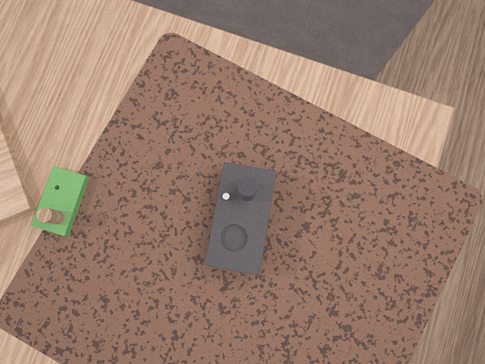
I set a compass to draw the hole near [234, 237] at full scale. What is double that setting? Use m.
0.026
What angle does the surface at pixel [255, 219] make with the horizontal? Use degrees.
0
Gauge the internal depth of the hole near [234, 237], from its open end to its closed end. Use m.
0.005
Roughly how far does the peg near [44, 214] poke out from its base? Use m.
0.032
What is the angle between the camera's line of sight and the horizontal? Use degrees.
81
